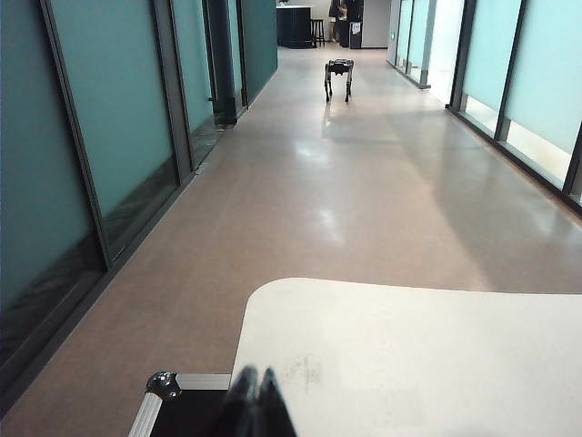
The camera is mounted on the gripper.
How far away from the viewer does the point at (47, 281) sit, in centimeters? 122.9 cm
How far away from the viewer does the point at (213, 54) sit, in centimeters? 284.8 cm
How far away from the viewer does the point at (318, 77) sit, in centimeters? 509.6 cm
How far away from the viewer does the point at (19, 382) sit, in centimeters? 109.8 cm
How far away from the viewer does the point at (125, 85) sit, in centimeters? 162.7 cm
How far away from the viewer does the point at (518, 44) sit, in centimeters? 255.0 cm
